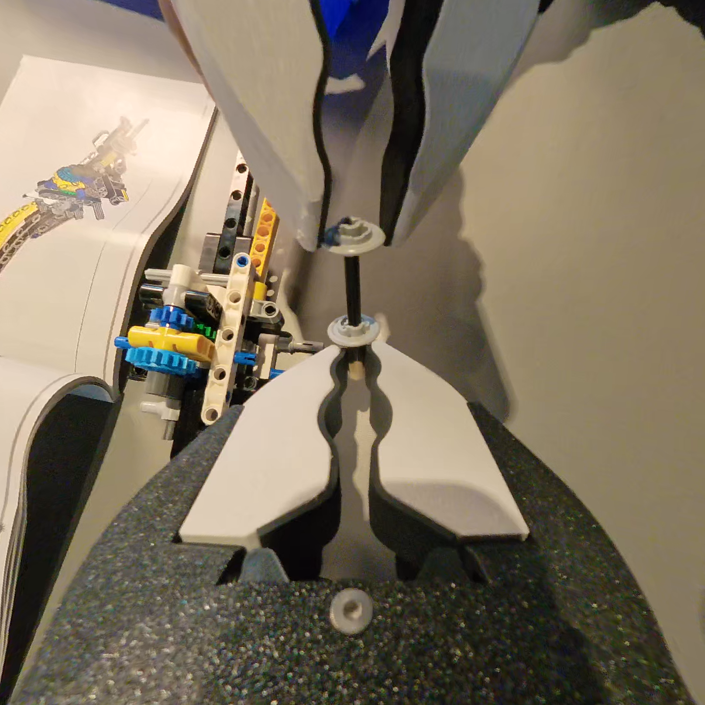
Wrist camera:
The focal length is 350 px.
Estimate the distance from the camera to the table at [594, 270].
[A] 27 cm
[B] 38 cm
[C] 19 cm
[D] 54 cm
C
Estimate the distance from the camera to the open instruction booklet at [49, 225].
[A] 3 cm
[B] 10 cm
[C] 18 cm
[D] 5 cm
C
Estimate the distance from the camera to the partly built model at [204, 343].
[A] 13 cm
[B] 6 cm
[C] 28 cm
A
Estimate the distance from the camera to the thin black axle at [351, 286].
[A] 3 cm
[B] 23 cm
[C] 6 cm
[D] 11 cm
D
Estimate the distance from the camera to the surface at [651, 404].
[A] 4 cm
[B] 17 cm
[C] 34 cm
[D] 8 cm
B
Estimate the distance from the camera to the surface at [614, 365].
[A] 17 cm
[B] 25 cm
A
